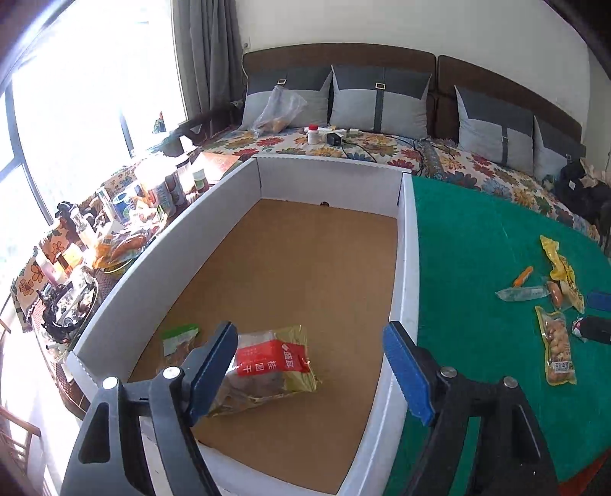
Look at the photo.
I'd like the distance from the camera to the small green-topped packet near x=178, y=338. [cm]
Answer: ~26.4 centimetres
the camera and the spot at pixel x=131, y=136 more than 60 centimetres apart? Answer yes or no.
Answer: Yes
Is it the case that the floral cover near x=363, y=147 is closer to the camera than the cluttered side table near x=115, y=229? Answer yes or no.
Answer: No
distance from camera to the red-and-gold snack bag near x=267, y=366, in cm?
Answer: ~19.9 centimetres
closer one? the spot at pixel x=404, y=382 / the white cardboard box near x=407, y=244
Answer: The spot at pixel x=404, y=382
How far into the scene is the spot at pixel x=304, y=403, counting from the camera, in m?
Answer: ~0.215 metres
